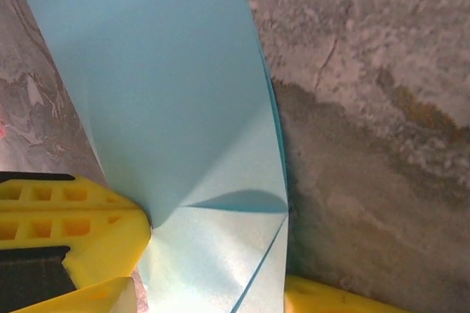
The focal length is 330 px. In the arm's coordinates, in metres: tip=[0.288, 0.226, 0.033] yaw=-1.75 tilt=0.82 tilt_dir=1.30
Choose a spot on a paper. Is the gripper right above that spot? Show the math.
Paper: pixel (152, 40)
Spot straight below the gripper: (243, 262)
Offset right in the image ~ -0.037 m
Offset up in the image ~ 0.065 m
Image right, in the arm's axes = (cos(yaw), sin(yaw)) = (cos(-1.75), sin(-1.75)) = (-0.178, -0.984)
Image up, in the arm's axes = (-sin(yaw), cos(yaw)) = (0.984, -0.178)
Move = offset right * image right + offset up * image up = -0.037 * (-0.178, -0.984) + 0.065 * (0.984, -0.178) = (0.071, 0.025) m
New position = tip + move = (0.288, 0.226) + (0.071, 0.025) = (0.359, 0.251) m
Distance to move = sqrt(0.071**2 + 0.025**2) = 0.075 m
Lined up (within 0.02 m)? 0.075 >= 0.02, so no
